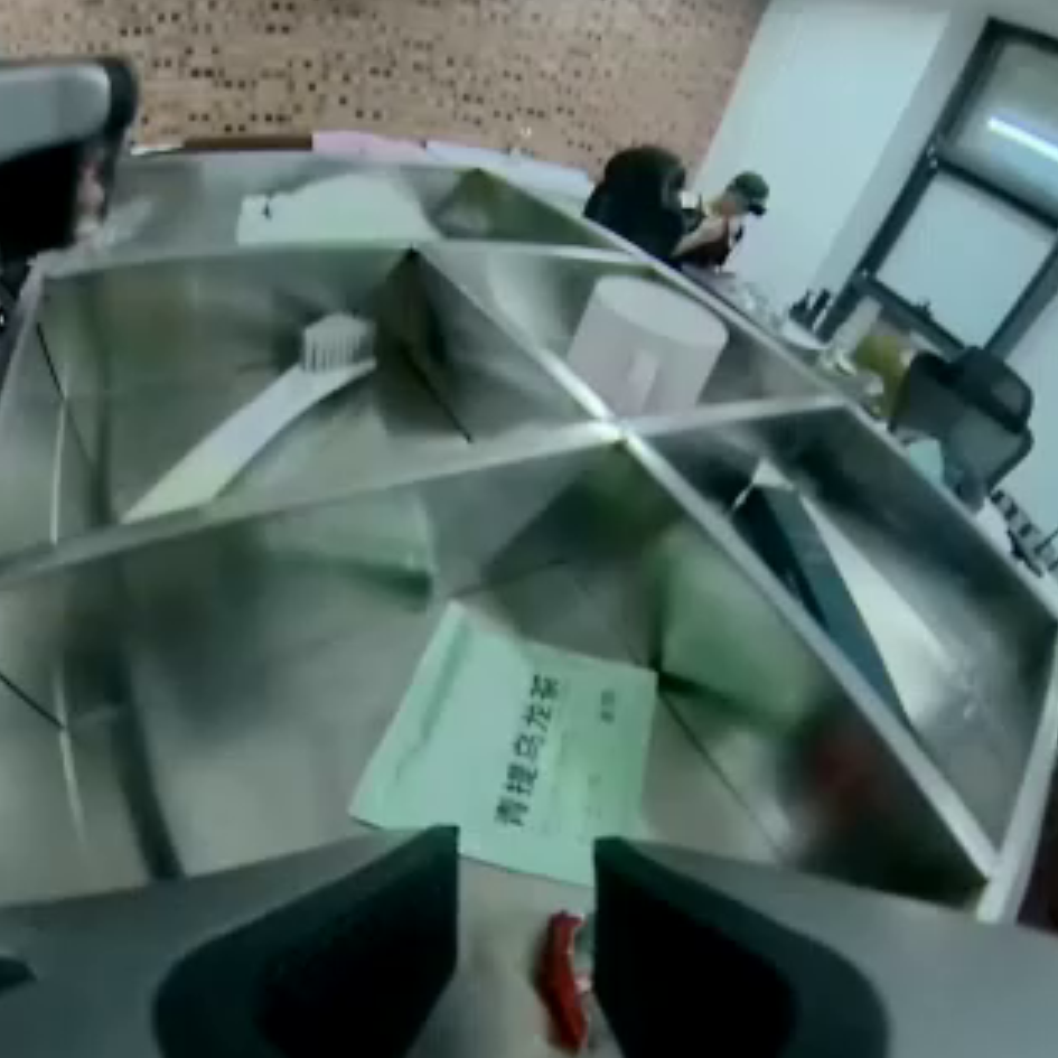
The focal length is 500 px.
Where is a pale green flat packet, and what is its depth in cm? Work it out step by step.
Location: (508, 743)
Opposite edges: (400, 709), (642, 790)
Size in pixels = √((642 - 400)² + (790 - 709)²) = 255 px
True size ≈ 8.9 cm
Depth = focal length · true size / size in pixels = 500 · 8.9 / 255 = 17.5 cm
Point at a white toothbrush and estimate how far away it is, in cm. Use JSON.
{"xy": [270, 408], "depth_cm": 22.8}
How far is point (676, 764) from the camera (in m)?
0.179
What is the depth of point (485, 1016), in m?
0.115
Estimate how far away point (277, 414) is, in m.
0.229
